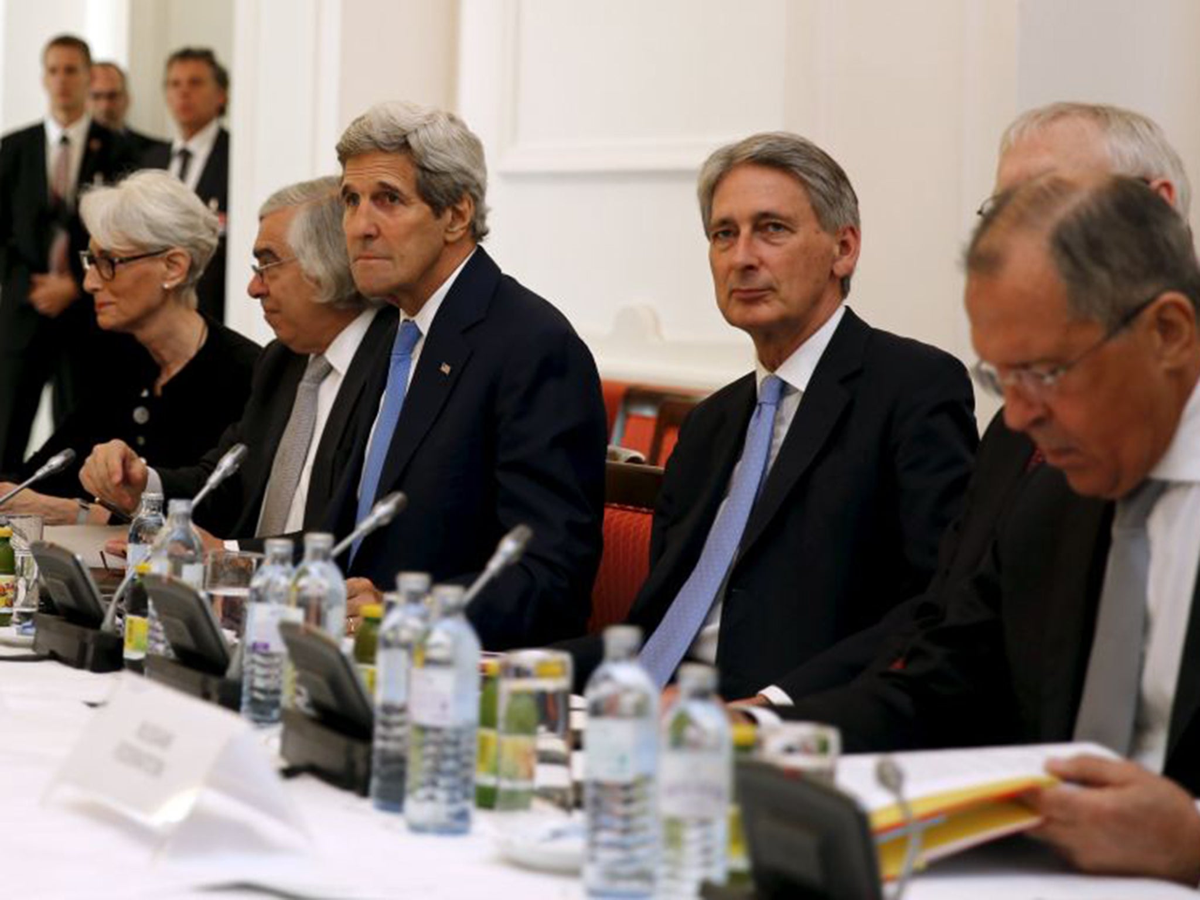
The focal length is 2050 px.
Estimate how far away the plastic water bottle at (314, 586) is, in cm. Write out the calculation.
Edge pixels: (325, 532), (323, 631)
Actual size across the line of sight: about 10.9 cm
Size in pixels = sqrt((325 - 323)^2 + (631 - 532)^2) = 99 px
Distance = focal length * actual size / size in pixels = 2050 * 10.9 / 99 = 225.7 cm
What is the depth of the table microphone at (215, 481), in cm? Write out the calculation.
Edge pixels: (190, 503), (247, 447)
Actual size across the line of sight: about 11.0 cm
Size in pixels = sqrt((247 - 190)^2 + (503 - 447)^2) = 80 px
Distance = focal length * actual size / size in pixels = 2050 * 11.0 / 80 = 281.9 cm
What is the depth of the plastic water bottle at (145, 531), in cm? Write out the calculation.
Edge pixels: (160, 492), (128, 570)
Actual size across the line of sight: about 12.2 cm
Size in pixels = sqrt((160 - 128)^2 + (570 - 492)^2) = 84 px
Distance = focal length * actual size / size in pixels = 2050 * 12.2 / 84 = 297.7 cm
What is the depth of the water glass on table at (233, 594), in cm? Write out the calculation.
Edge pixels: (256, 552), (233, 638)
Actual size across the line of sight: about 11.4 cm
Size in pixels = sqrt((256 - 233)^2 + (638 - 552)^2) = 89 px
Distance = focal length * actual size / size in pixels = 2050 * 11.4 / 89 = 262.6 cm
